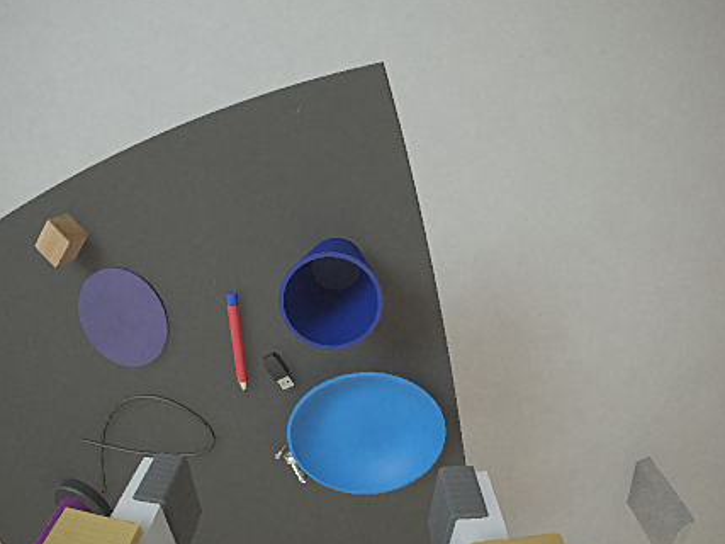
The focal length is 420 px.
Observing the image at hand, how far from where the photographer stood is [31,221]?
0.32 meters

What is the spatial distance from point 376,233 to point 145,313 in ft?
0.71

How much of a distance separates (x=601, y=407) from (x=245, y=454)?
1489 mm

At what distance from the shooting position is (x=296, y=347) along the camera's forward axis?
1.183ft

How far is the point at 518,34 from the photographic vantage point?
1026 millimetres

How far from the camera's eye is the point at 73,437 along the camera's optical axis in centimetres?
39.5

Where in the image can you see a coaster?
[123, 317]

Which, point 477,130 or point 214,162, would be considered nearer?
point 214,162

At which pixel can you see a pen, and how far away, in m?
(236,339), 0.347 m

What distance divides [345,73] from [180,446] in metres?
0.39

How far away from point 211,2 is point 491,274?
1153mm

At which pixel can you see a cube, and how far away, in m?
(61, 240), 0.295 m

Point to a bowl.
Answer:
(365, 432)

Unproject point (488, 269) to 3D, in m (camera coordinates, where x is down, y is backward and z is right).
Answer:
(-0.012, -1.231, 0.378)

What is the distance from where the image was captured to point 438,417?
35.0 centimetres

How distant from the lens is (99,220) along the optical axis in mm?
323

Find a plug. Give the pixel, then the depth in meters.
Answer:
(277, 369), 0.356 meters

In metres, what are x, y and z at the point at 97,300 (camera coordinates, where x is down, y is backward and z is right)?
(0.021, -0.340, -0.248)

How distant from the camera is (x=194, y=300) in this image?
34.6 centimetres

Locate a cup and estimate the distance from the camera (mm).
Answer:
(331, 296), 330 mm

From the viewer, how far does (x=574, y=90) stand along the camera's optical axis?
1070 mm
